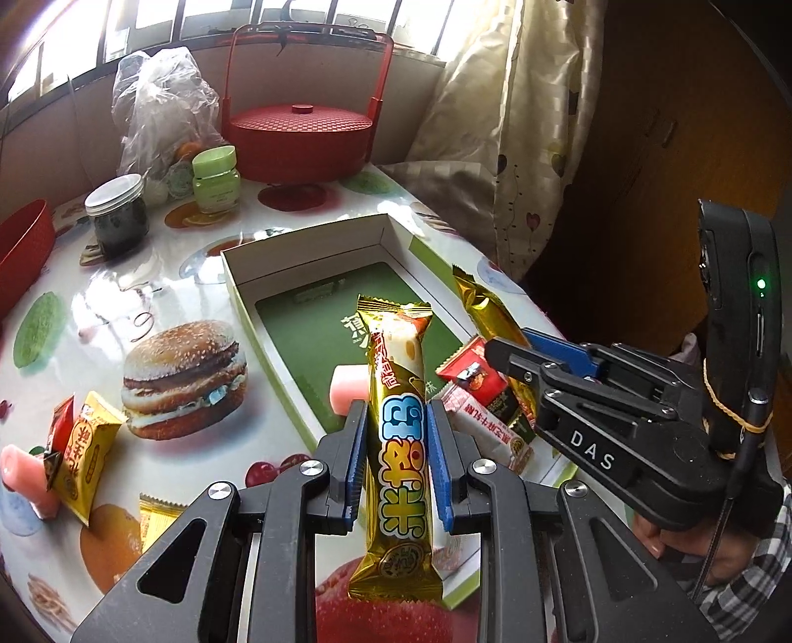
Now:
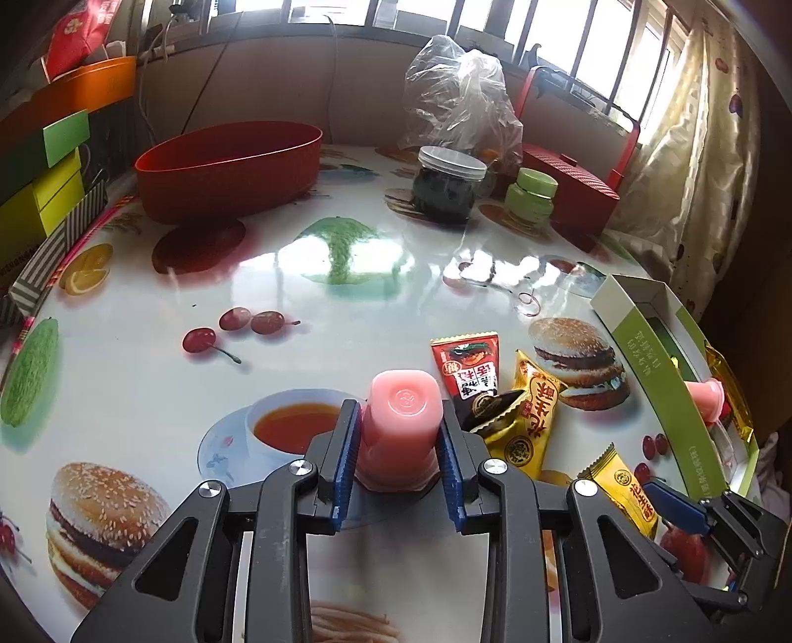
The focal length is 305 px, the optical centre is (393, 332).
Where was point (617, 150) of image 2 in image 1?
[410, 76]
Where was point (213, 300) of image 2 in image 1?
out of view
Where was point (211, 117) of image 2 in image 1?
out of view
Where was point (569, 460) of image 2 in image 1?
[130, 495]
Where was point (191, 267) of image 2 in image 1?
out of view
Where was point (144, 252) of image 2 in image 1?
out of view
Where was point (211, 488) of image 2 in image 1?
on the gripper
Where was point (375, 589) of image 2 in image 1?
out of view
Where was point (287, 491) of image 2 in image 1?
on the gripper
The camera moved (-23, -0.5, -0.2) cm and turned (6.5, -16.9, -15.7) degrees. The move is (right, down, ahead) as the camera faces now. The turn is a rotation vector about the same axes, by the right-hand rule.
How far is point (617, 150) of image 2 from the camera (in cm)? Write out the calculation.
In image 1: (410, 76)
Lens distortion: too large to triangulate
Depth by eye ≈ 50.3 cm
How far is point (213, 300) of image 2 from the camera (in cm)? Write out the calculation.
In image 1: out of view, so can't triangulate
Depth by eye ≈ 16.6 cm
